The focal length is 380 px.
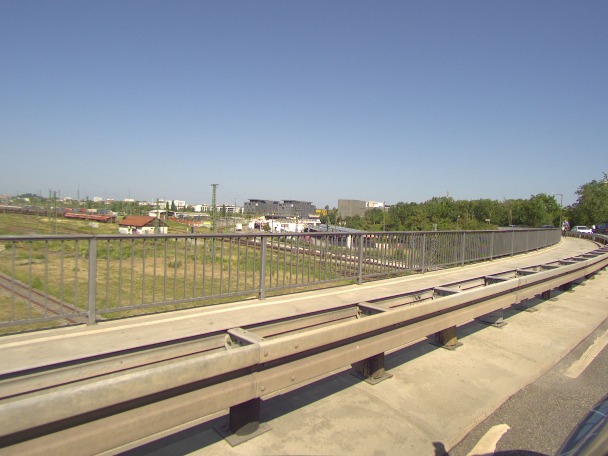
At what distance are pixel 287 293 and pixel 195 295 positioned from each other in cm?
1056

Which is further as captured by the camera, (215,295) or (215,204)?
(215,204)

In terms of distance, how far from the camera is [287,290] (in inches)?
1831

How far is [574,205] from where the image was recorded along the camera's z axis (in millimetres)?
77800

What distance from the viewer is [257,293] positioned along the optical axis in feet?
147

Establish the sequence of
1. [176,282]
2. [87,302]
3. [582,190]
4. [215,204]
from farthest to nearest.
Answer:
[582,190] → [215,204] → [176,282] → [87,302]

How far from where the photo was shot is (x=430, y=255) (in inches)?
366

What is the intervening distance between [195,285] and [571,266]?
1811 inches

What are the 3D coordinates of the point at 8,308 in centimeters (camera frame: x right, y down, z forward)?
(-2659, 697, 3369)

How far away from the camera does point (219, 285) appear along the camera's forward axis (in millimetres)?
47890

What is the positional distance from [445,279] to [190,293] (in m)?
38.8

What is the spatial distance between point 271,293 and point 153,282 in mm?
16003

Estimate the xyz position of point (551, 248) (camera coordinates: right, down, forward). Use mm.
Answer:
(12337, 973, 19021)

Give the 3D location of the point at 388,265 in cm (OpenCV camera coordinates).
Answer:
(176, 76, 795)

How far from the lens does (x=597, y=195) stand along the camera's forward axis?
7676cm

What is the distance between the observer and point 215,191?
70.3m

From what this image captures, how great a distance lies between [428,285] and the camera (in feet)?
24.6

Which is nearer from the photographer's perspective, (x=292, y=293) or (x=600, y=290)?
(x=600, y=290)

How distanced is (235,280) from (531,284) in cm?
4857

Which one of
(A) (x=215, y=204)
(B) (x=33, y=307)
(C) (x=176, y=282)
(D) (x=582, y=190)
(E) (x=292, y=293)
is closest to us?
(B) (x=33, y=307)

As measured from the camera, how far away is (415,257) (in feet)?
28.7

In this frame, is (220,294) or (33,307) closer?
(33,307)

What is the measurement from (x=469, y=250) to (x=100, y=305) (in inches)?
1423
